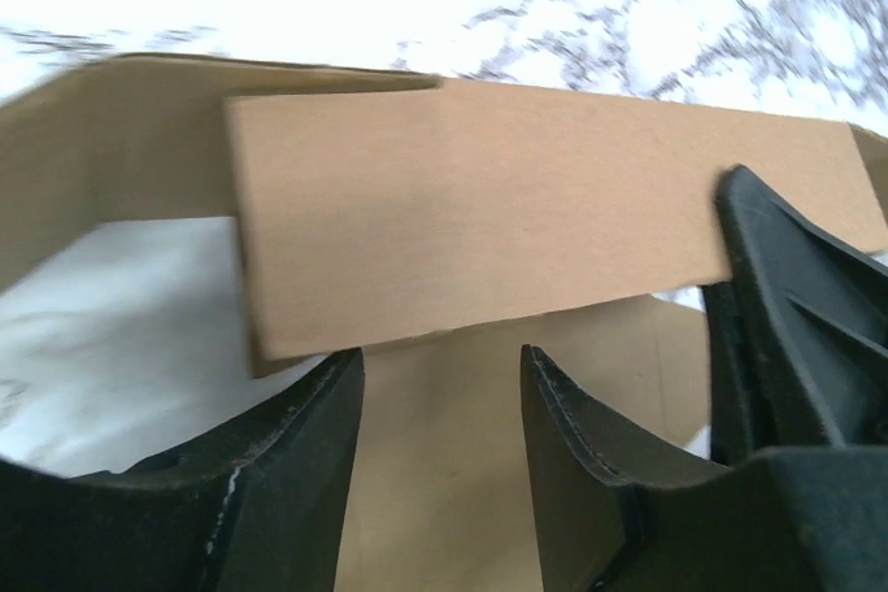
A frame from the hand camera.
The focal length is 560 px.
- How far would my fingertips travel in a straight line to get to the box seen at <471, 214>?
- 5.1 centimeters
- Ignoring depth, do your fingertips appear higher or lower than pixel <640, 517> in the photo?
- higher
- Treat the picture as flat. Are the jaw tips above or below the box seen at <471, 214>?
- below
